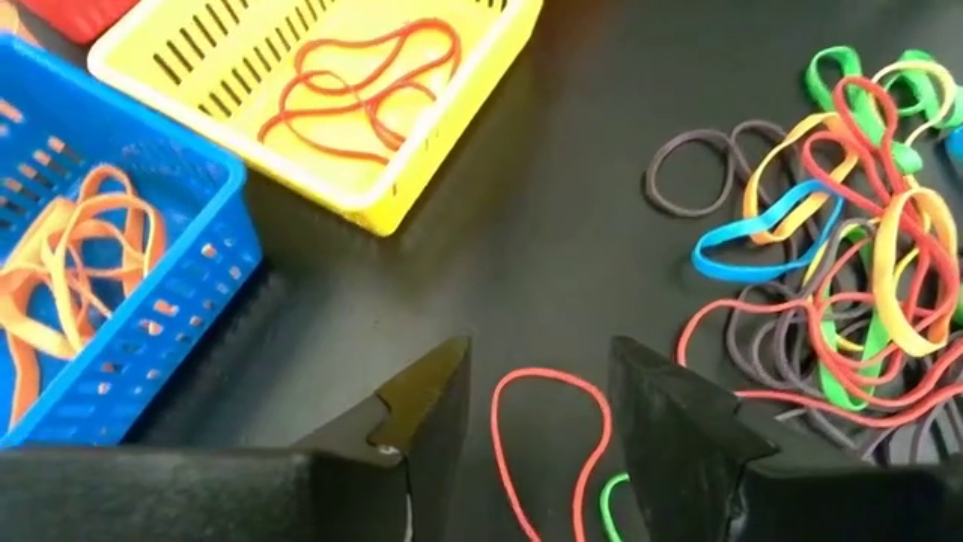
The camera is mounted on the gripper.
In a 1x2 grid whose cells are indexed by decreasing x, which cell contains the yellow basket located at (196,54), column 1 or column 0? Column 1.
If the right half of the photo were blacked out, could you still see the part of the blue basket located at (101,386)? Yes.
